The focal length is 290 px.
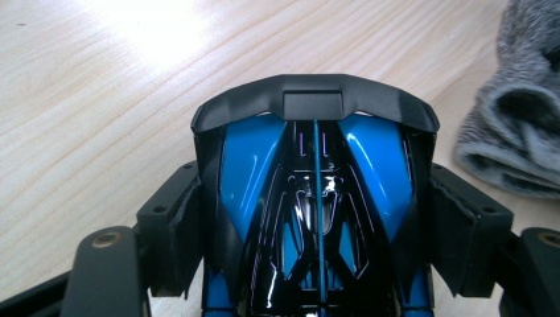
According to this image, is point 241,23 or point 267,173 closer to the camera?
point 267,173

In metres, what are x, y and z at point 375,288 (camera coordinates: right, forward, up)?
(0.023, 0.069, -0.031)

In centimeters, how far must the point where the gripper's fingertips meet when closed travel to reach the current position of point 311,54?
8.4

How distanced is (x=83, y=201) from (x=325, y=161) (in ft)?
0.37

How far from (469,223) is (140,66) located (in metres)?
0.17

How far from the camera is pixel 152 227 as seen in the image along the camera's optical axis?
0.210ft

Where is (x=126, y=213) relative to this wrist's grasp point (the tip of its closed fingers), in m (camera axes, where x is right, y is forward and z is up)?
(-0.076, 0.010, -0.016)

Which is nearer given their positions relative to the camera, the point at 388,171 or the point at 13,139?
the point at 388,171

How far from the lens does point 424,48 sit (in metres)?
0.17

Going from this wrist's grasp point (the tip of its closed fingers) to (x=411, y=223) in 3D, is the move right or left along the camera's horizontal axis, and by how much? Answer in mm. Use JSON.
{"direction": "right", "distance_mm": 22}

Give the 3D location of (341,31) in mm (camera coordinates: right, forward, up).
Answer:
(37, 173, 77)

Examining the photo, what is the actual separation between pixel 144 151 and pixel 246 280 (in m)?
0.09

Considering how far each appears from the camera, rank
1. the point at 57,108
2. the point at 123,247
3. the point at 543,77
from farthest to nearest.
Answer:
the point at 57,108 > the point at 543,77 > the point at 123,247

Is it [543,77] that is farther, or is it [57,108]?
[57,108]

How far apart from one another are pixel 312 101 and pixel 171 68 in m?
0.12

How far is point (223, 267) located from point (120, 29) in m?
0.17

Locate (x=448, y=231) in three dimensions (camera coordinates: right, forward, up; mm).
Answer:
(41, 69, -18)

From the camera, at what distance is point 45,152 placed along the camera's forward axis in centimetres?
13.5

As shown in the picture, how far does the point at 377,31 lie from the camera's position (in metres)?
0.17

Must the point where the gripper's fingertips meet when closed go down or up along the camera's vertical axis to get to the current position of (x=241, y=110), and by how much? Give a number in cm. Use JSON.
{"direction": "up", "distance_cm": 2.0}

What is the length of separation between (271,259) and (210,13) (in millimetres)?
162

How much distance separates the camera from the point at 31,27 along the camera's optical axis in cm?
17.0

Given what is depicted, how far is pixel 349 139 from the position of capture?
0.07m

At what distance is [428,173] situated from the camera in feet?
0.24

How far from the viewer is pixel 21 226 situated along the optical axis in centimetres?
12.0

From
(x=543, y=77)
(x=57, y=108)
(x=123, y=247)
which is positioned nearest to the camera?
(x=123, y=247)

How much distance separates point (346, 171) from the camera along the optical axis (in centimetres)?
7.3
